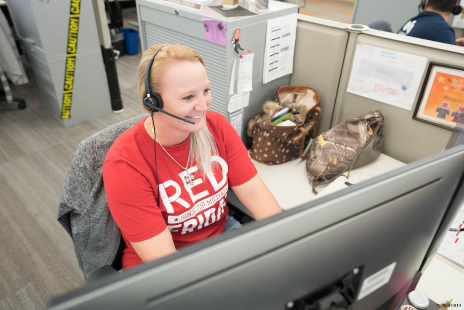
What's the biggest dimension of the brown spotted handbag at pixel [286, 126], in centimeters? 36.2
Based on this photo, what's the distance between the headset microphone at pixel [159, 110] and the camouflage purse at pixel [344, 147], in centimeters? 77.6
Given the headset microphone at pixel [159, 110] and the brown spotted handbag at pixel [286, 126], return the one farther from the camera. brown spotted handbag
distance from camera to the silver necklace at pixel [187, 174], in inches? 59.5
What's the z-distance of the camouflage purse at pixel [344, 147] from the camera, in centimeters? 182.3
